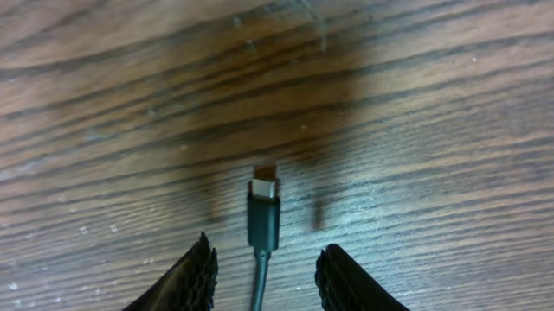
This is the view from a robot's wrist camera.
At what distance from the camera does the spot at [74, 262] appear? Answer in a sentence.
The depth of the spot at [74, 262] is 12.0 cm.
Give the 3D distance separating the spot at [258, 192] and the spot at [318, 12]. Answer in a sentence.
In the real scene, the spot at [258, 192] and the spot at [318, 12] are separated by 5.9 cm, point to point.
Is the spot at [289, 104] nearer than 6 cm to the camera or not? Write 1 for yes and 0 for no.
0
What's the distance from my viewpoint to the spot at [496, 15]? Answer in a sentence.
The photo places the spot at [496, 15] at a depth of 7.7 cm.
